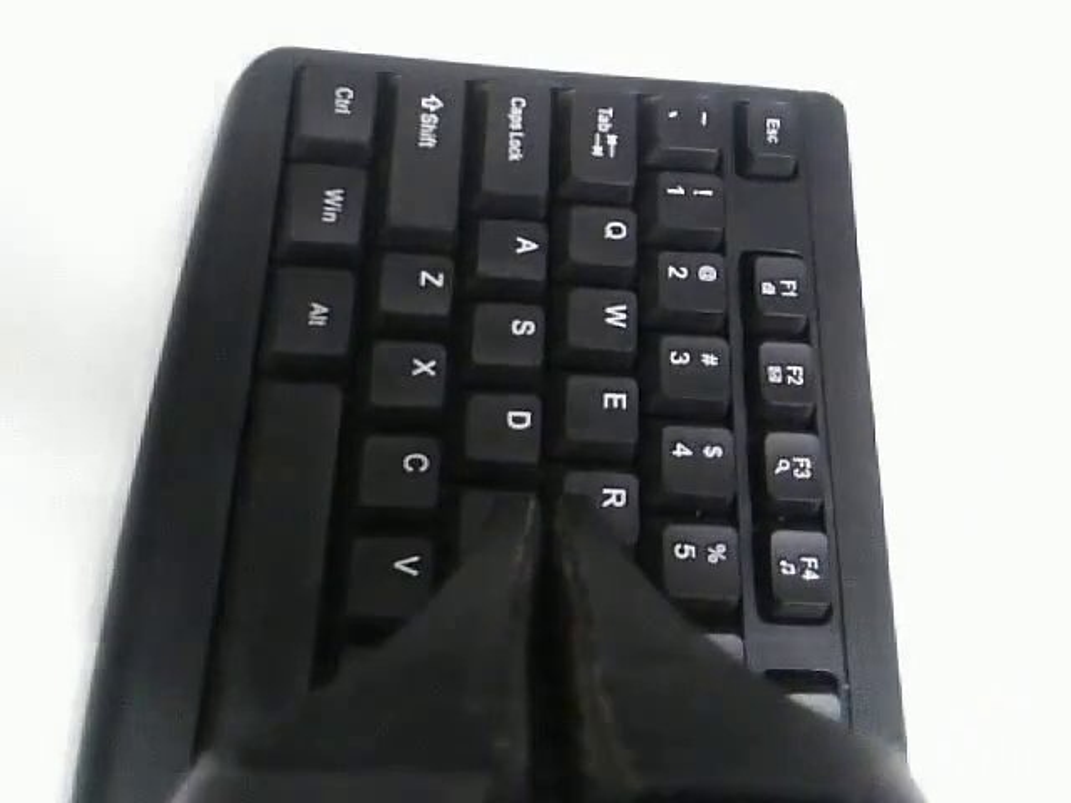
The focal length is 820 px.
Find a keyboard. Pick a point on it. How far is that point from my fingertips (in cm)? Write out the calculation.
Where the fingertips would meet: pixel (545, 599), depth ≈ 12.0 cm
Keyboard: pixel (477, 288), depth ≈ 16.9 cm
Forward = object depth - fingertip depth = 16.9 - 12.0 = 4.9 cm
Right of the fingertips ≈ -1.3 cm
Down from the fingertips ≈ -5.0 cm
Total distance = √(forward² + right² + down²) = √(4.9² + (-1.3)² + (-5.0)²) = 7.1 cm
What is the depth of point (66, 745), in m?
0.15
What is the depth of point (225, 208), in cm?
17.3
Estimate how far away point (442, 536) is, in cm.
15.4
